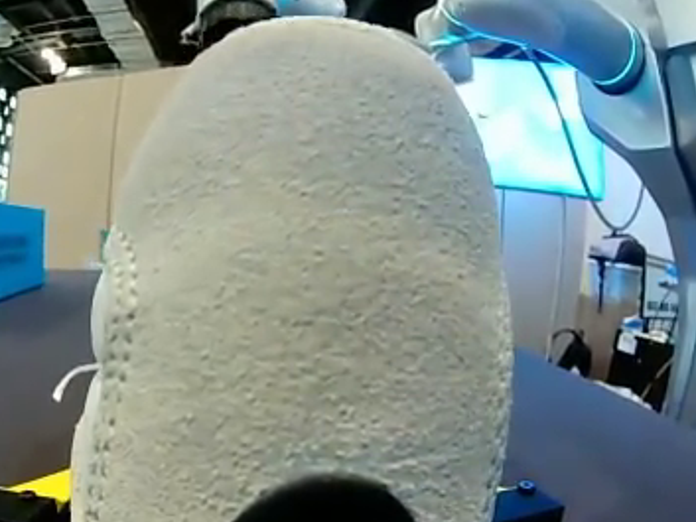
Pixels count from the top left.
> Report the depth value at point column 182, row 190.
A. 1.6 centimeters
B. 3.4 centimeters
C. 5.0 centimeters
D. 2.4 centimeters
C
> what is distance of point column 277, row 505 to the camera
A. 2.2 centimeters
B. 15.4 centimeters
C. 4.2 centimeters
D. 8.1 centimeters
C
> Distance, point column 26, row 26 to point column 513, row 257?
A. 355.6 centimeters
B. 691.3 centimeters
B
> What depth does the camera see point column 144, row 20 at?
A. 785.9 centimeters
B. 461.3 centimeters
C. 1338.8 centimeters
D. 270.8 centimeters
B
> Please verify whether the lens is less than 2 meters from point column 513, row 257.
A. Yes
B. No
B
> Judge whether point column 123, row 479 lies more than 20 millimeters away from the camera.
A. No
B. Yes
B
